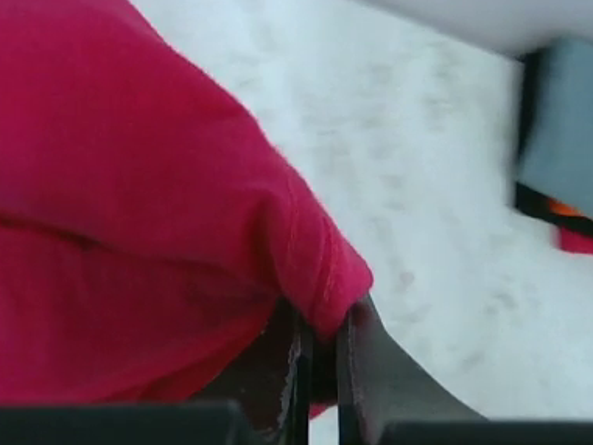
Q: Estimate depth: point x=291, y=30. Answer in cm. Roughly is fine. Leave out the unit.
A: 66
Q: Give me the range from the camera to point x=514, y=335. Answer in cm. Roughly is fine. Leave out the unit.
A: 73
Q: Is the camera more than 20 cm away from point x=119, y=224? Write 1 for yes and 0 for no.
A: 0
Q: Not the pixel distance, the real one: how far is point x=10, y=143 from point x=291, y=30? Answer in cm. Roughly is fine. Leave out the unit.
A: 53
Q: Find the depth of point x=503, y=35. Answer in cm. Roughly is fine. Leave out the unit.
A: 78
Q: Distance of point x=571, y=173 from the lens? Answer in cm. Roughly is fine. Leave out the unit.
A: 72
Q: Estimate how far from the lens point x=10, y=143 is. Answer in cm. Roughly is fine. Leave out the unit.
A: 16
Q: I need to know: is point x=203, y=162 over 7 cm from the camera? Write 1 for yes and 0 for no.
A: 1
